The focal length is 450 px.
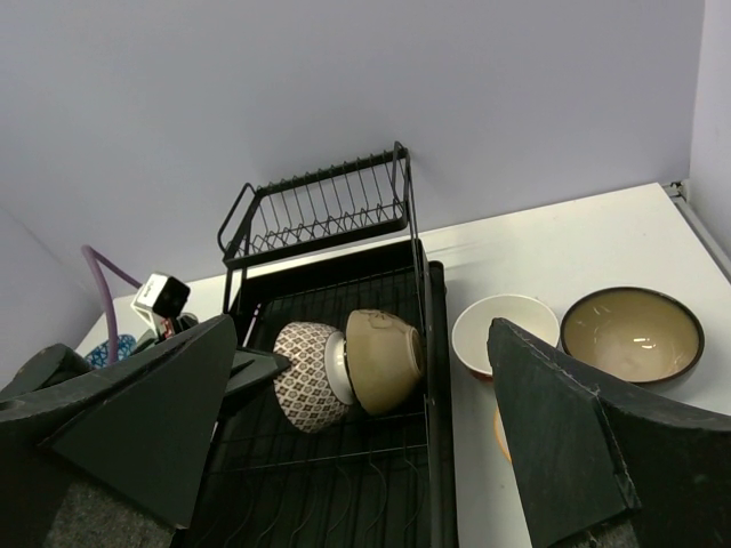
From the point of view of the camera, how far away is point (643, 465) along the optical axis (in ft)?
0.202

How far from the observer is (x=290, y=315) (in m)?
0.679

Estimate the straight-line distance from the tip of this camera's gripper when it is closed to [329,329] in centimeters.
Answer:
33.3

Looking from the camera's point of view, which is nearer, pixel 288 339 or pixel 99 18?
pixel 288 339

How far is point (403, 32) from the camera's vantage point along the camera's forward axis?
0.590m

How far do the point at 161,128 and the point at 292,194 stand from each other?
232 millimetres

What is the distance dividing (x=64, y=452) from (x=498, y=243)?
678 millimetres

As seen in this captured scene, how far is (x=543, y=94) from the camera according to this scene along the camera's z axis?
0.620m

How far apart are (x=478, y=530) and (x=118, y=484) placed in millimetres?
404

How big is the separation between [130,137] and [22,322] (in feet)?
1.470

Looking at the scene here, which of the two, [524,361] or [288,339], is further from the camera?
[288,339]

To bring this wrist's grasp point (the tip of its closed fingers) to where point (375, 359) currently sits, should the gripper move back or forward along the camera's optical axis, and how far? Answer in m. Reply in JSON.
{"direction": "forward", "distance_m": 0.285}

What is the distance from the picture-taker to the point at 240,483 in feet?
1.660

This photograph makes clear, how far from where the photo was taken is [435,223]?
777 mm

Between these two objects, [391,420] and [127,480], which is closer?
[127,480]

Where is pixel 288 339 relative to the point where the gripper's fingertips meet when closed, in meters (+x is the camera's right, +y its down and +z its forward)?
(-0.082, 0.051, 0.309)

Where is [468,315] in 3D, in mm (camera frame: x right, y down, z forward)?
(112, 52, 535)

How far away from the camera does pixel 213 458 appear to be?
21.09 inches

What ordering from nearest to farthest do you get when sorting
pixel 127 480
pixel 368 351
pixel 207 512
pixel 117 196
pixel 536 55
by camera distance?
pixel 127 480
pixel 368 351
pixel 207 512
pixel 536 55
pixel 117 196

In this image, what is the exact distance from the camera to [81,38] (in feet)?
2.102

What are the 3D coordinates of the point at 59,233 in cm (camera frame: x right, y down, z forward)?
(-63.3, -7.7, 89.6)

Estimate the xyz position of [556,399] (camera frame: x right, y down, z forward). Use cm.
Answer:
(3.8, 2.6, 9.2)

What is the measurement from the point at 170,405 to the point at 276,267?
2.557 feet

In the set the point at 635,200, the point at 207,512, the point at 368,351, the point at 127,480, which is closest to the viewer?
the point at 127,480

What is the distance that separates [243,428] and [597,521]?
55.0 centimetres

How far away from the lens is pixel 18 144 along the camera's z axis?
76.9 cm

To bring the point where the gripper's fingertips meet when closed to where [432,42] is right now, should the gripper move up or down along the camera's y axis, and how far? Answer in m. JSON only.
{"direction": "up", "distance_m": 0.322}
